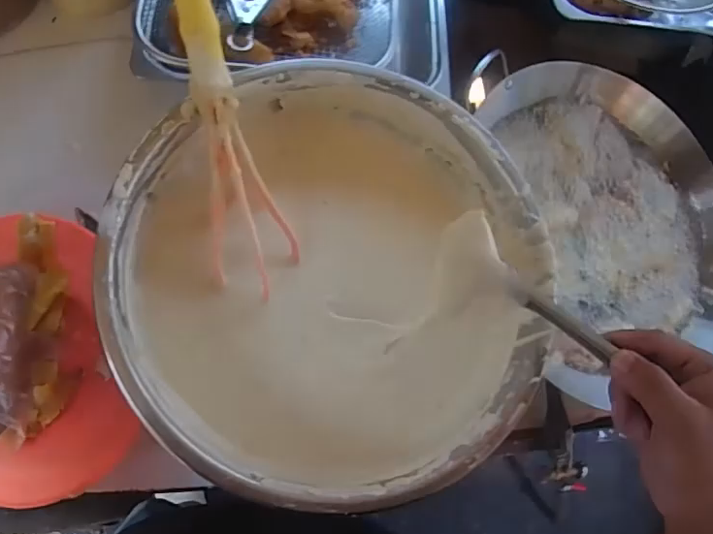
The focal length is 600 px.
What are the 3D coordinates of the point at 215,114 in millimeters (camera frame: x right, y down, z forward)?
(-86, -99, 361)

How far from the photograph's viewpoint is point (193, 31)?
336 mm

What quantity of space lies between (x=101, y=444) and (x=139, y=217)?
0.532 feet

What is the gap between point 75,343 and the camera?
42.3 centimetres

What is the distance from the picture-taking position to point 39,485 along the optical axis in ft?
1.171

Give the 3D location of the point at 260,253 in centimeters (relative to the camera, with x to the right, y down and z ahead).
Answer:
(-6.3, -1.0, 39.1)

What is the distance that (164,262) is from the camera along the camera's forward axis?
39.2cm

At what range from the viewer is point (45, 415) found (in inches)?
15.47

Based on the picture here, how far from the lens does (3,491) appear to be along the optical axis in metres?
0.352

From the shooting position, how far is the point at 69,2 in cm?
46.5

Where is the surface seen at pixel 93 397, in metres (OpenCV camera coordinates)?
(-0.199, 0.094, 0.412)

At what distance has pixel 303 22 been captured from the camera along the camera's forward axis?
51.5cm

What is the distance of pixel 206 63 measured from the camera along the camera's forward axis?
34.7cm
